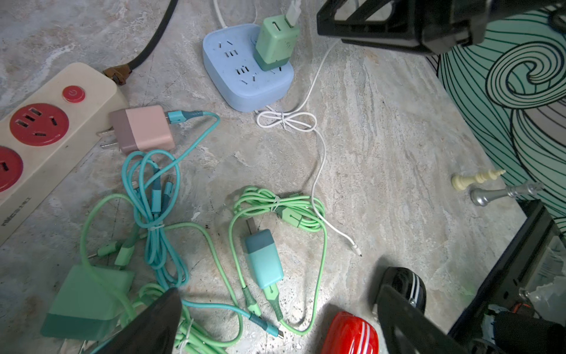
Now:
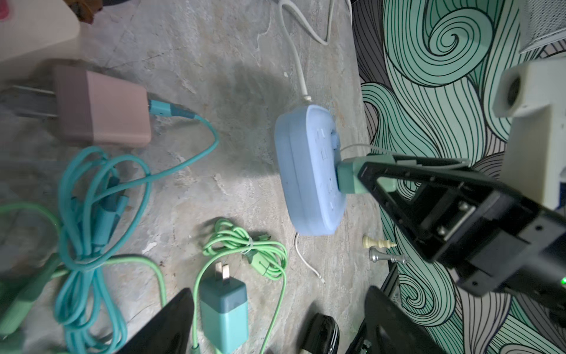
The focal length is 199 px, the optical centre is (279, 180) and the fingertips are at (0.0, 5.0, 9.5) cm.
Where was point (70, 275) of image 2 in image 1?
[148, 235]
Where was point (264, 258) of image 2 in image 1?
[295, 212]
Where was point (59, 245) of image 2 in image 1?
[135, 216]
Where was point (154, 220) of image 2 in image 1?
[195, 196]
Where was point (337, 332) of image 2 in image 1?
[420, 287]
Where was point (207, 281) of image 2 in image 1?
[245, 236]
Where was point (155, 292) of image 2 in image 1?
[206, 247]
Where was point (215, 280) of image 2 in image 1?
[250, 233]
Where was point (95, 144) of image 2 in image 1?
[140, 150]
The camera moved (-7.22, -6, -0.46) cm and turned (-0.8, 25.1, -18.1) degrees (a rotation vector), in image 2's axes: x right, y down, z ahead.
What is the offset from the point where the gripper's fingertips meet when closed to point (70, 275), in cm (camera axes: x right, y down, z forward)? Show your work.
In image 1: (148, 235)
Lens distortion: small
Corrected for the turn = (148, 235) rotated by (0.8, -25.1, 18.1) degrees = (-65, 175)
Disparity in x = -65 - 70 = -135 px
Pixels from centre = -65 - 279 = -344 px
Depth = (focal length × move right - pixels from centre × move ahead) / disparity = (199 × (-7.22) - (-344) × (-0.46)) / (-135) = (-1436.78 - 158.24) / (-135) = -1595.02 / (-135) = 11.8 cm
Right of the camera ≈ -12.5 cm
Down from the camera ≈ 5.3 cm
From the fingertips = (right, down, depth) - fingertips = (-12.5, 5.3, 11.8) - (0.0, 5.0, 9.5) = (-12.5, 0.3, 2.3) cm
Is that point where the fingertips would close? no
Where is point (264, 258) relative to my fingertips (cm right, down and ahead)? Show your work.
In image 1: (295, 212)
Lens distortion: small
Corrected for the turn = (295, 212) rotated by (0.8, -25.1, 18.1) degrees = (195, 201)
Disparity in x = 195 - 264 = -69 px
Pixels from centre = 195 - 279 = -84 px
Depth = (focal length × move right - pixels from centre × move ahead) / disparity = (199 × (-7.22) - (-84) × (-0.46)) / (-69) = (-1436.78 - 38.64) / (-69) = -1475.42 / (-69) = 21.4 cm
Right of the camera ≈ -1.6 cm
Down from the camera ≈ 7.9 cm
From the fingertips = (right, down, depth) - fingertips = (-1.6, 7.9, 21.4) - (0.0, 5.0, 9.5) = (-1.6, 2.9, 11.9) cm
Is that point where the fingertips would close? no
